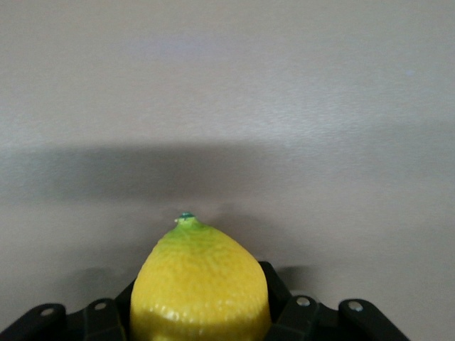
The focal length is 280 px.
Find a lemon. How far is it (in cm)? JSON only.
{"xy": [200, 290], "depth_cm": 10.3}
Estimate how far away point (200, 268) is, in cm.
11.0
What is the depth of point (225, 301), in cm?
10.2
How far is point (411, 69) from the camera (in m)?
0.14
